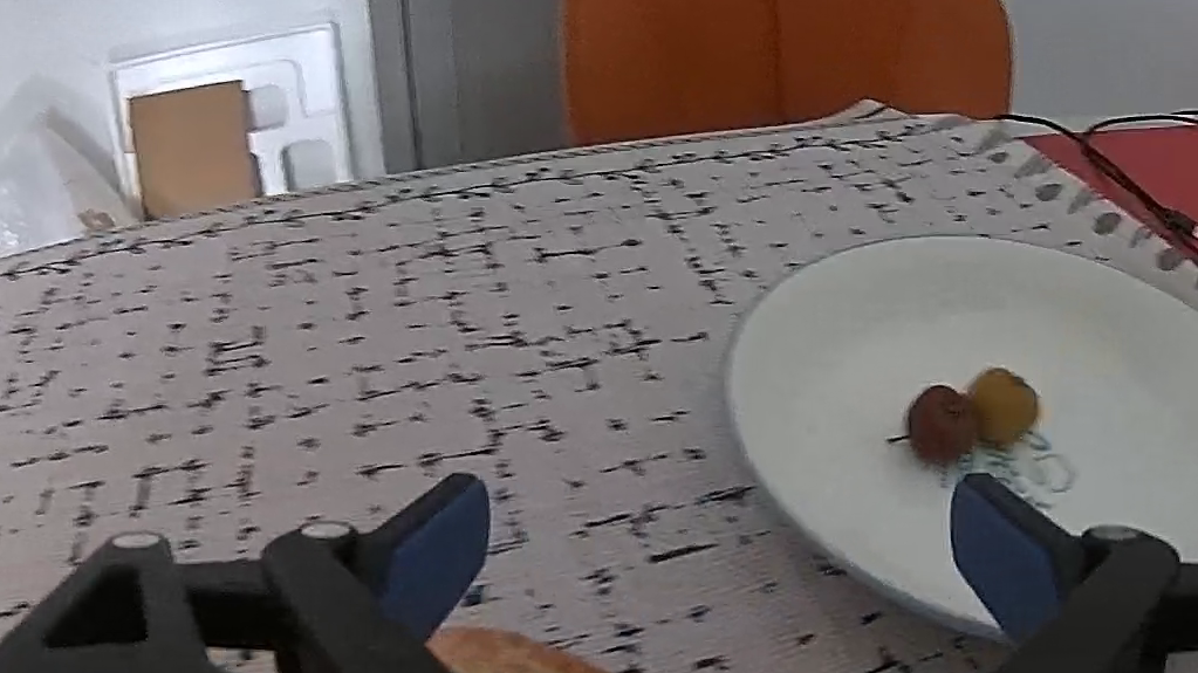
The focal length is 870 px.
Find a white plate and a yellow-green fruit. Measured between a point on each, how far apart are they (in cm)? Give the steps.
White plate: pixel (1165, 431), depth ≈ 29.6 cm
Yellow-green fruit: pixel (1003, 399), depth ≈ 28.6 cm
Offset in the image plane ≈ 7.3 cm
Depth offset = 29.6 − 28.6 = 1.0 cm
Straight-line distance = √(offset in the image plane² + depth offset²) = √(7.3² + 1.0²) = 7.4 cm
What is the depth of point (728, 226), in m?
0.421
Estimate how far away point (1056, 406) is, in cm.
31.6
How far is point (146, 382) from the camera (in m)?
0.300
